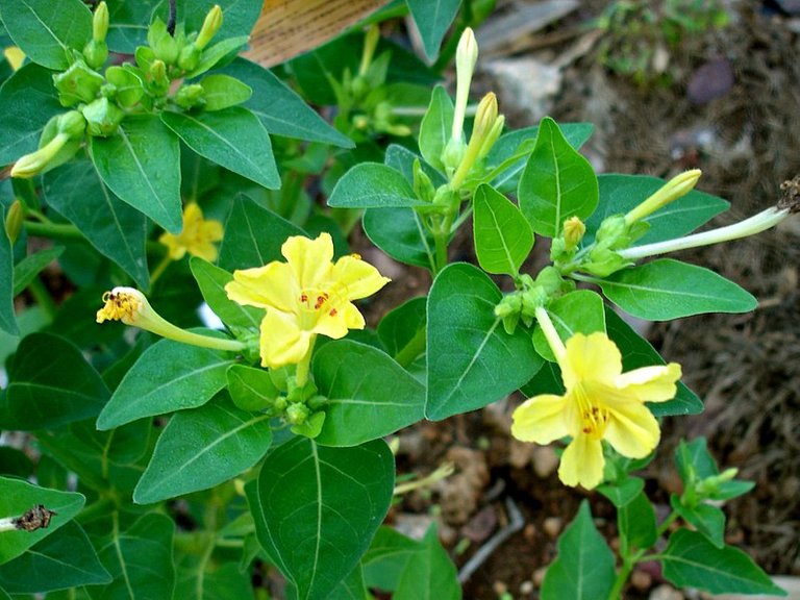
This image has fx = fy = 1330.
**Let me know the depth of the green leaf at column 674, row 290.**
about 30.7 centimeters

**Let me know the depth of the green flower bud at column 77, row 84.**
about 32.7 centimeters

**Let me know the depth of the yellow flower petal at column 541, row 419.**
about 27.8 centimeters

